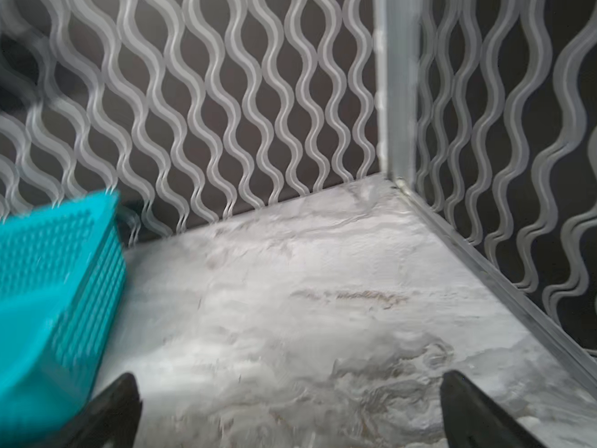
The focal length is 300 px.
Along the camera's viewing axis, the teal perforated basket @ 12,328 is 38.8 centimetres out.
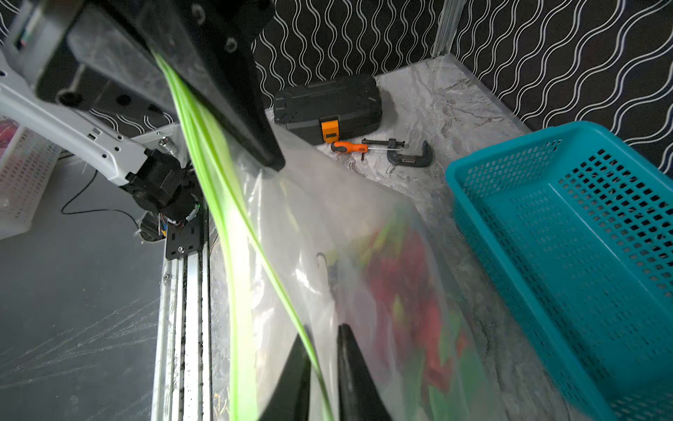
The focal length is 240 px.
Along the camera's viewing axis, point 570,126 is 38.3 centimetres out.
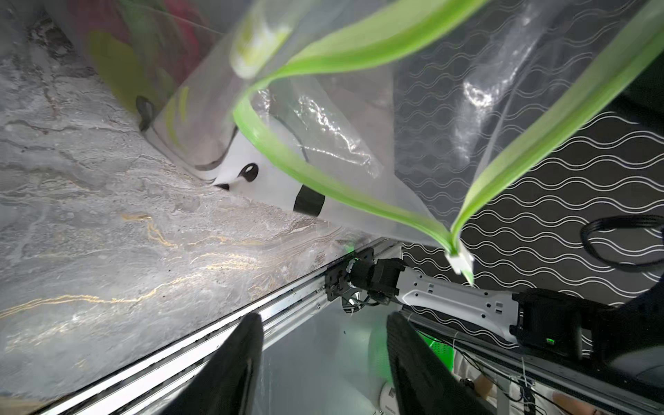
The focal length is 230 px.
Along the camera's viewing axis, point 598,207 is 50.9 centimetres out.
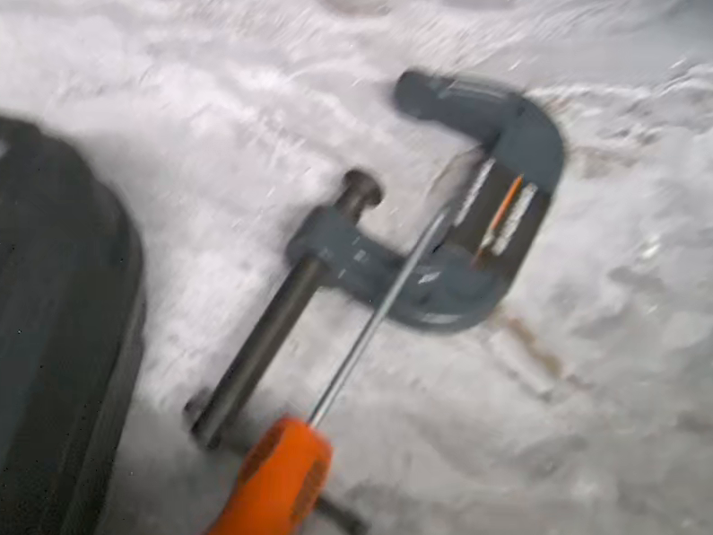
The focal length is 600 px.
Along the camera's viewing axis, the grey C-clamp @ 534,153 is 21.6 centimetres out.
